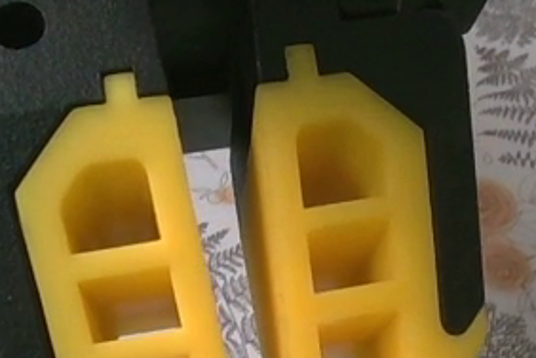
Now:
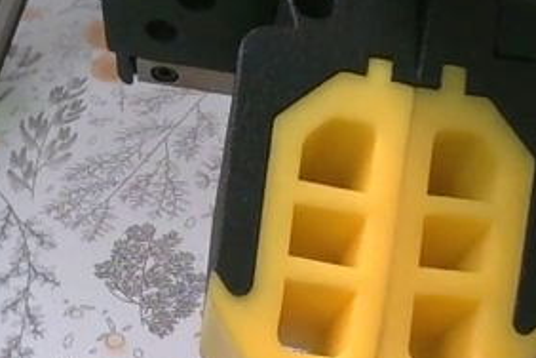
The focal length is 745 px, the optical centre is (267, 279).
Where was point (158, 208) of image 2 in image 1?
hidden
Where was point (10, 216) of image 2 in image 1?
out of view
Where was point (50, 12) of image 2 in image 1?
out of view
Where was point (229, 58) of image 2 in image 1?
moved
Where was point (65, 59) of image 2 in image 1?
out of view
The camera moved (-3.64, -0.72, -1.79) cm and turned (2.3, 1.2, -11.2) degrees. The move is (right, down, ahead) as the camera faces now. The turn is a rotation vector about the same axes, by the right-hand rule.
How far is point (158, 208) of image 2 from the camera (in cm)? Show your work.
In image 1: hidden, so can't triangulate
Depth by eye ≈ 42.4 cm
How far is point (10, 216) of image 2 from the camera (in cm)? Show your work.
In image 1: out of view, so can't triangulate
Depth by eye ≈ 41.0 cm
